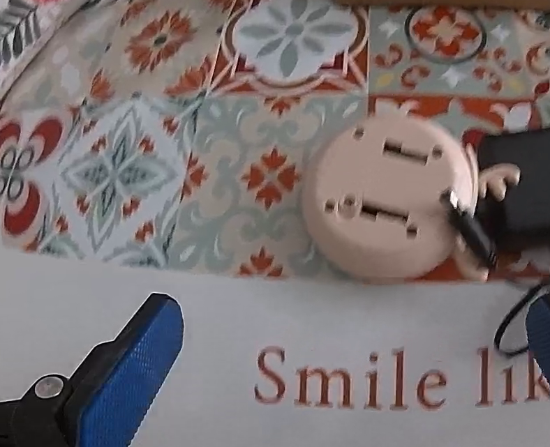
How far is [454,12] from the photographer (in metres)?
0.227

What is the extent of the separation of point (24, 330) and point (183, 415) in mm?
109

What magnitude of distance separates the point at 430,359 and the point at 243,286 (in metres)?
0.089

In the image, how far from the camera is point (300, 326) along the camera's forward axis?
184 mm

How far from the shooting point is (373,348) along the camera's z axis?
0.570 feet

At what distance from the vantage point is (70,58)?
0.929ft

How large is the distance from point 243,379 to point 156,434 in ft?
0.175

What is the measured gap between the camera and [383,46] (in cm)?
22.6

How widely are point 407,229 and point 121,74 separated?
8.33 inches

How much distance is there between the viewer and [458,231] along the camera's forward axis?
14.6 centimetres

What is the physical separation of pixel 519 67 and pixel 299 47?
0.431ft

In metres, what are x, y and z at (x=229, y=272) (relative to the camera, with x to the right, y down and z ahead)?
(-0.022, 0.023, 0.199)

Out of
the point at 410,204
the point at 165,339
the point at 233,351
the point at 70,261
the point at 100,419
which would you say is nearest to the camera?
the point at 100,419

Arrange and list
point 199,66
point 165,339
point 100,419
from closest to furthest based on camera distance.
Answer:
point 100,419
point 165,339
point 199,66

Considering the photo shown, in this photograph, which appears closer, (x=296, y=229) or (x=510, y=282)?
(x=510, y=282)

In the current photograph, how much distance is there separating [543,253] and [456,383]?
0.072 m

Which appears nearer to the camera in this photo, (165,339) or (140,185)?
(165,339)

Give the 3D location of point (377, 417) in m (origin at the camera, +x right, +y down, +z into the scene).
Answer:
(0.040, 0.082, 0.163)

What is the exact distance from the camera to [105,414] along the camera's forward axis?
0.260ft

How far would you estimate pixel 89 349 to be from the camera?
20.2cm

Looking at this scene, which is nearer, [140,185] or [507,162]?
[507,162]

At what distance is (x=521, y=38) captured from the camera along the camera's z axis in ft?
0.692

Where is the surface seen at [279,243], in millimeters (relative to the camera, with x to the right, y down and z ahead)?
(2, 9, 199)
